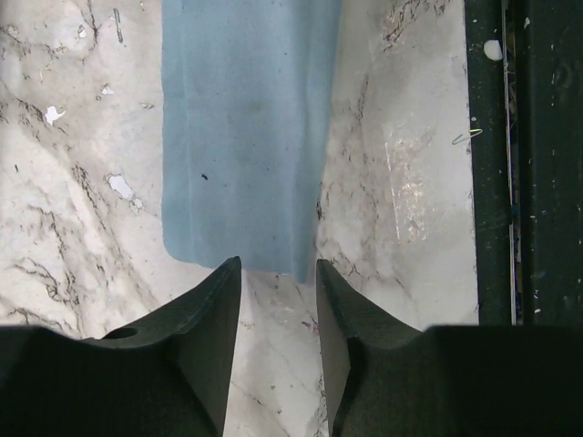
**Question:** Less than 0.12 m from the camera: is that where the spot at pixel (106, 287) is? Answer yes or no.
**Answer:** no

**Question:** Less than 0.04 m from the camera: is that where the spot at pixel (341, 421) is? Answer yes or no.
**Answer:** no

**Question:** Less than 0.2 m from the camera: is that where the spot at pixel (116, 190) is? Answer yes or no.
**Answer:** yes

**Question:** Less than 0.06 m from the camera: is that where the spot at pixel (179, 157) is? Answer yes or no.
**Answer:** no

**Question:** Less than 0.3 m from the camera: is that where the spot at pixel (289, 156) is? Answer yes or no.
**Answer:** yes

